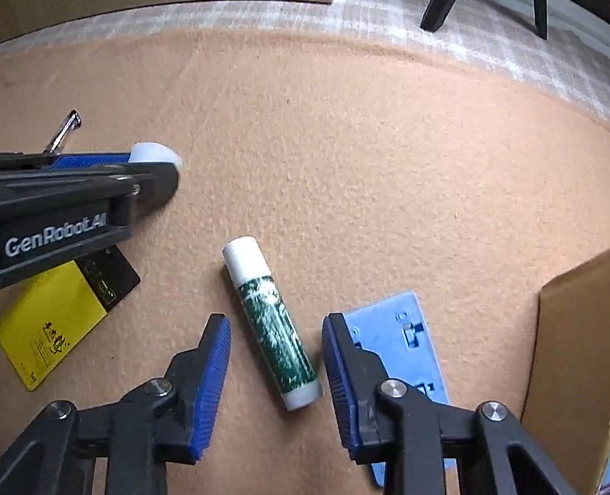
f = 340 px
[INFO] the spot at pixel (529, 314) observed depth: 13.6 centimetres.
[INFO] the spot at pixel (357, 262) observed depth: 14.6 centimetres.
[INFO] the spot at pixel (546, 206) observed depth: 15.5 centimetres.
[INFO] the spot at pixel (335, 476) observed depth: 11.5 centimetres.
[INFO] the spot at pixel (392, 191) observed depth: 15.8 centimetres.
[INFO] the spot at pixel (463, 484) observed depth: 6.2 centimetres.
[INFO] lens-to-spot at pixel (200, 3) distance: 23.1 centimetres.
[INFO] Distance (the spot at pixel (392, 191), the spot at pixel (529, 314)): 9.2 centimetres.
